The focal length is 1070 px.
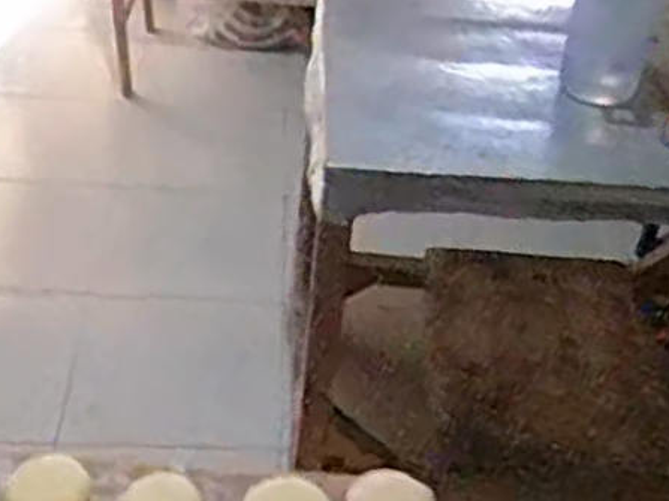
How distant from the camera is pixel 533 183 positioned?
1.452m

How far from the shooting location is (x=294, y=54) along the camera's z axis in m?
2.826

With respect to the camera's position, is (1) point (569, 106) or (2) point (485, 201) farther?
(1) point (569, 106)

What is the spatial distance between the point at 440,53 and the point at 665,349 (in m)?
0.634

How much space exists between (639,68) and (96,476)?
3.986 ft

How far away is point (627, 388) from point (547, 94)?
1.752ft

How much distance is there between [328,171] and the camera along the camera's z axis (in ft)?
4.608

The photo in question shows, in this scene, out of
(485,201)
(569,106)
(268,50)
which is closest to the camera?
(485,201)

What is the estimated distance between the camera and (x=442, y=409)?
176.2cm

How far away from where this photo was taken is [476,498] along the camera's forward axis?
1.901 metres

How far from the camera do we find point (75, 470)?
2.095 ft

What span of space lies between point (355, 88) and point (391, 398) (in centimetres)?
54.3

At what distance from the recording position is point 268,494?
63.8 centimetres

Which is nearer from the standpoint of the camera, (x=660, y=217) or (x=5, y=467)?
(x=5, y=467)

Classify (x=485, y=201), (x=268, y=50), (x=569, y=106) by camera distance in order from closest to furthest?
1. (x=485, y=201)
2. (x=569, y=106)
3. (x=268, y=50)

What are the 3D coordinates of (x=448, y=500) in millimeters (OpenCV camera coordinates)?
(200, 438, 1873)

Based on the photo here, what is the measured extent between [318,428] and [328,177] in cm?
53.7

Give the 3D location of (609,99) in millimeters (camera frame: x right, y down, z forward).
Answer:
(422, -232, 1627)

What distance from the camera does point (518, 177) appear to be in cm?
143.9

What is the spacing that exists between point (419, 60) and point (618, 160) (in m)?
0.346

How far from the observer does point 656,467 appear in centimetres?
192.0

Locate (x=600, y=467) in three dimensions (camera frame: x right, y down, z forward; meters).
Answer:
(0.475, 0.387, 1.895)

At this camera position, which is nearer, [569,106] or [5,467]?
[5,467]
